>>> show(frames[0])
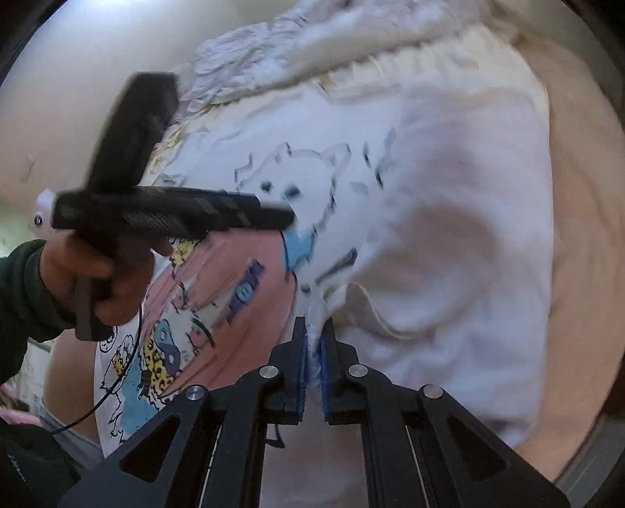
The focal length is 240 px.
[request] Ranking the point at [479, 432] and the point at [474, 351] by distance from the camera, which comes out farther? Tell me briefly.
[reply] Looks like the point at [474, 351].
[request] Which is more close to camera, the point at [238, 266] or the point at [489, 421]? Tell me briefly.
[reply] That would be the point at [489, 421].
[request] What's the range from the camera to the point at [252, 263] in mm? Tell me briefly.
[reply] The depth is 223 mm.
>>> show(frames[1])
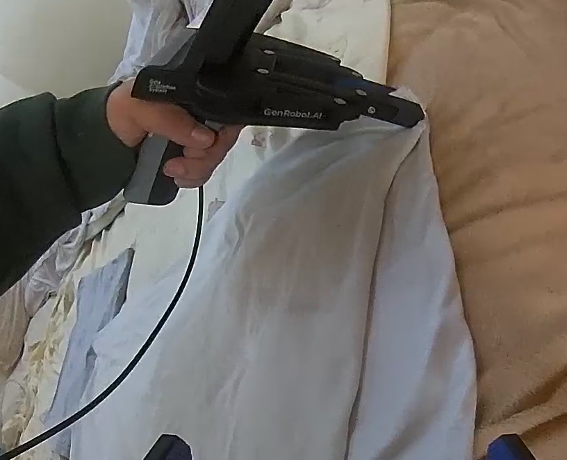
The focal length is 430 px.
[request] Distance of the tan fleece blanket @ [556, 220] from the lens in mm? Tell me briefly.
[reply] Its depth is about 180 mm.
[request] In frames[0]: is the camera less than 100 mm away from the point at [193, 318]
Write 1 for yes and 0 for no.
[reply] 0
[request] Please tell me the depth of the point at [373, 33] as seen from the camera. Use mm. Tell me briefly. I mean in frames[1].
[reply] Depth: 369 mm.
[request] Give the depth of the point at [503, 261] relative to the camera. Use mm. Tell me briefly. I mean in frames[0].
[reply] 111 mm or so.
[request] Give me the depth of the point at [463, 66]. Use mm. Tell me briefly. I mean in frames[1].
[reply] 275 mm.
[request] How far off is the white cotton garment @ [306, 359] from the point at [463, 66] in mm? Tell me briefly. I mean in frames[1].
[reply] That's roughly 228 mm.
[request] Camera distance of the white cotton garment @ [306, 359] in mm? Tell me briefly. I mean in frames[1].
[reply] 230 mm, roughly.
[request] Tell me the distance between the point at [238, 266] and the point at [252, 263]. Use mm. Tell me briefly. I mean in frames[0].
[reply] Somewhere around 17 mm.
